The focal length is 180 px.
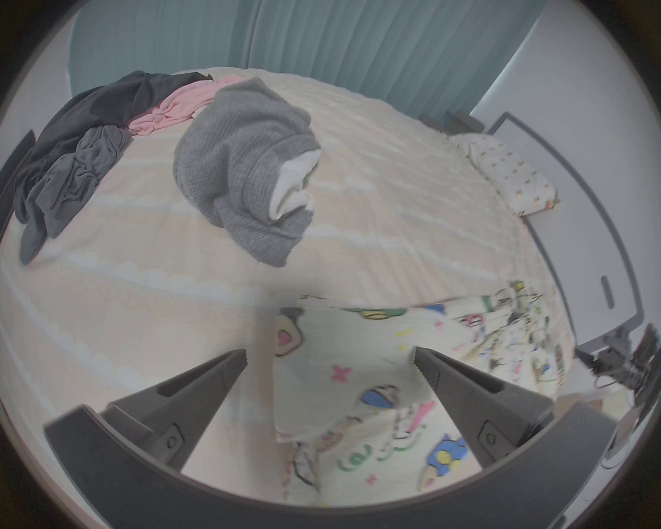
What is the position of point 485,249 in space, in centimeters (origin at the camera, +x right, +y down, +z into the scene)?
(30.2, -2.9, 27.5)

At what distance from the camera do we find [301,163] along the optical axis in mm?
169

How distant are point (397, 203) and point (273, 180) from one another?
18.5 centimetres

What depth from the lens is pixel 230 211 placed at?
5.00 inches

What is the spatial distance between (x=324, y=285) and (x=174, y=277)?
0.402 ft

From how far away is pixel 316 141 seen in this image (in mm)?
201

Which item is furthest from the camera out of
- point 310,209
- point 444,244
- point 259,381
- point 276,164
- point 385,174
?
point 385,174

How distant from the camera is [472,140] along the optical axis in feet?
2.426

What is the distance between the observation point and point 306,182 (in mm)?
204

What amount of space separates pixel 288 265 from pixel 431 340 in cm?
12.7

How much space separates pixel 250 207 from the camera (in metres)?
0.120

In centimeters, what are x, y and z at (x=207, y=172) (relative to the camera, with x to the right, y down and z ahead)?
(-8.7, -6.6, 10.4)

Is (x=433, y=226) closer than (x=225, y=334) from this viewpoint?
No

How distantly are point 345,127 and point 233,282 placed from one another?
408mm

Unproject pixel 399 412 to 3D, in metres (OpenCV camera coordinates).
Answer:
(0.046, 0.096, 0.091)

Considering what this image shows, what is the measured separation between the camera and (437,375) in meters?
0.070

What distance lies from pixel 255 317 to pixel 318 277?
0.061m

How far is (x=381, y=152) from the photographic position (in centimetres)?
32.5

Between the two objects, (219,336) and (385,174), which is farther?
(385,174)

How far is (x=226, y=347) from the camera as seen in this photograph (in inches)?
4.11

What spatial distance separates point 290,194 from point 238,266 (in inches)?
2.88

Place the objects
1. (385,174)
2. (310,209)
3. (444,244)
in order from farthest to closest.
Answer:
(385,174), (444,244), (310,209)

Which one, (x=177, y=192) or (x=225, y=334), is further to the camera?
(x=177, y=192)
